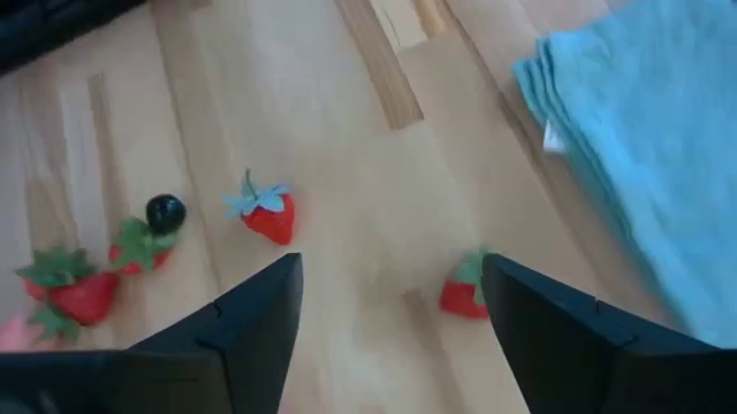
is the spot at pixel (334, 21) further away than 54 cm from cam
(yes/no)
no

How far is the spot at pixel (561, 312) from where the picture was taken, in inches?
about 2.8 in

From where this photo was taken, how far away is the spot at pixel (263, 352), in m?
about 0.073 m

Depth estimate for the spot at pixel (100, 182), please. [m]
about 0.291 m

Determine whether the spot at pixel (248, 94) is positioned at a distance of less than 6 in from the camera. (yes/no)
no

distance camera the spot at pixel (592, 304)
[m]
about 0.074 m

